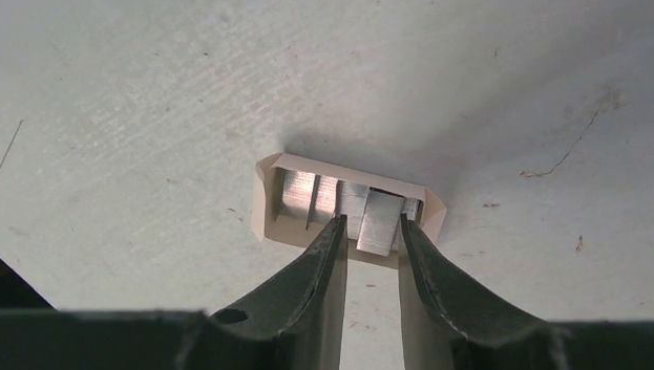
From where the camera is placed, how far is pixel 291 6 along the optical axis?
14.0 cm

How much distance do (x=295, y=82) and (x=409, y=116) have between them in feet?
0.13

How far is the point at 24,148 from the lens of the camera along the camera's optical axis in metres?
0.19

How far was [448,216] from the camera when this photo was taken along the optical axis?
166mm

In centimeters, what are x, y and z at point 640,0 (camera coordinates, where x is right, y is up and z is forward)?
(8.8, 5.2, 11.6)

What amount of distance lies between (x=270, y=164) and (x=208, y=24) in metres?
0.05

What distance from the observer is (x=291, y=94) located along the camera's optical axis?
0.15 m

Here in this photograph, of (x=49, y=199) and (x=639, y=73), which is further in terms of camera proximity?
(x=49, y=199)

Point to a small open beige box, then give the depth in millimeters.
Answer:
[266, 201], 161 millimeters

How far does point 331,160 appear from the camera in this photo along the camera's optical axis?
165mm

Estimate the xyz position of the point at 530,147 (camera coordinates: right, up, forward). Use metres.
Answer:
(0.068, 0.013, 0.145)

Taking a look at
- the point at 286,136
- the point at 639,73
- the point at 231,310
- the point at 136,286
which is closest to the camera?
the point at 231,310

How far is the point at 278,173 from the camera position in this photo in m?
0.17

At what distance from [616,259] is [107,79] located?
198mm

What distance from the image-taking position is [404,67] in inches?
5.57

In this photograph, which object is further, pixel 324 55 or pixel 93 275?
pixel 93 275

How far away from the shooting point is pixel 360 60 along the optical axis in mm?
144

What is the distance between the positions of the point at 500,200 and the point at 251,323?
0.12 m
